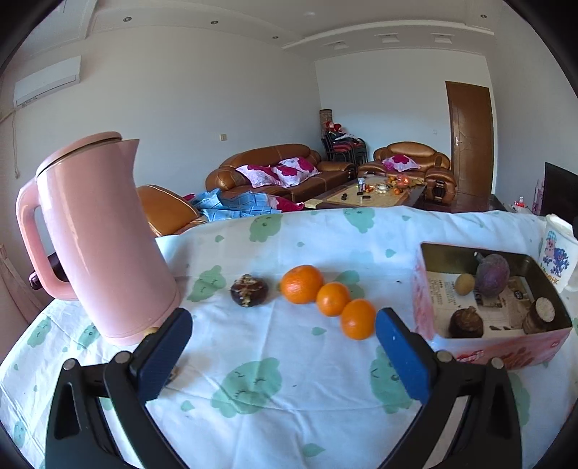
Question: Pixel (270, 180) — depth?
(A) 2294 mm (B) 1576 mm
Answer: A

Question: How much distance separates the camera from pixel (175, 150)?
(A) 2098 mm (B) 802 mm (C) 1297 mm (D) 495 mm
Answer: A

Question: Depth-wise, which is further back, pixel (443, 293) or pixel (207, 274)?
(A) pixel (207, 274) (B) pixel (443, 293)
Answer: A

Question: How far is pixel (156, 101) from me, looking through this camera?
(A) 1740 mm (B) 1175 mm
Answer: A

